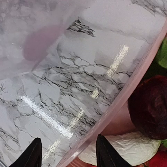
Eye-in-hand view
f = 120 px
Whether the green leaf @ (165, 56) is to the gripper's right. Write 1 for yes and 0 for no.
1
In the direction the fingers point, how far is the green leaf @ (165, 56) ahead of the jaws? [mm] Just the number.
24
